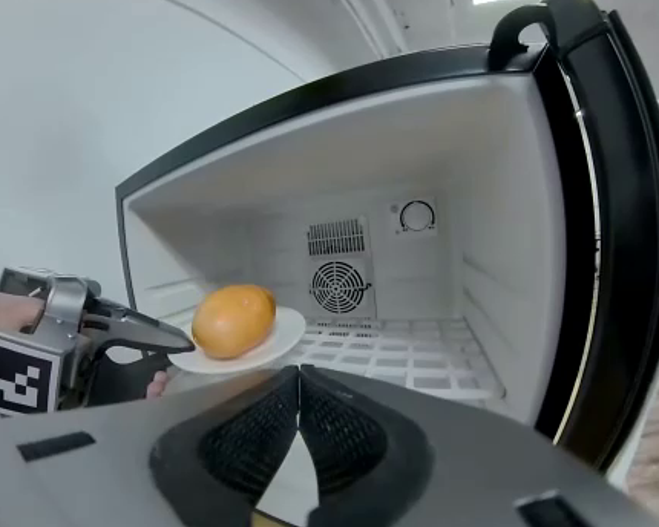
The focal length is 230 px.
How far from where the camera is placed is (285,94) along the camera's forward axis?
119 mm

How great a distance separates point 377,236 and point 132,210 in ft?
1.01

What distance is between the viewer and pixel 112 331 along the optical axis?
138 millimetres

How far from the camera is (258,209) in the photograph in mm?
343

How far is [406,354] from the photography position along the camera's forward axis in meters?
0.21

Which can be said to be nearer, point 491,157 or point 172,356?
point 491,157

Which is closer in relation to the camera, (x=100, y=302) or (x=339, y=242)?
(x=100, y=302)

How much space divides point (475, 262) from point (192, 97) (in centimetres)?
87.7

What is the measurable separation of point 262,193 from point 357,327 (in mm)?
206

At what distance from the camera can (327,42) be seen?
1.47m

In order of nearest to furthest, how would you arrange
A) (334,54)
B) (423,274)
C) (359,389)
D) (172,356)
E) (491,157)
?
1. (359,389)
2. (491,157)
3. (172,356)
4. (423,274)
5. (334,54)

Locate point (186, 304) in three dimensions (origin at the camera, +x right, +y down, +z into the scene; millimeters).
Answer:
(-191, 57, 275)

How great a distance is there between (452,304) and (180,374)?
12.70 inches

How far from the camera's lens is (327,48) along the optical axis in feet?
4.77

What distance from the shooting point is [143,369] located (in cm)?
15.2

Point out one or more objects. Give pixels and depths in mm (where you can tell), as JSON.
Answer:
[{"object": "white plate", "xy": [262, 351], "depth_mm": 197}, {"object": "wire shelf", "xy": [402, 356]}, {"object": "orange fruit", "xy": [232, 317], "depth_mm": 189}]

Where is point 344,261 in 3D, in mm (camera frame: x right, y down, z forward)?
(21, -3, 332)

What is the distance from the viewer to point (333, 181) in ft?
0.80
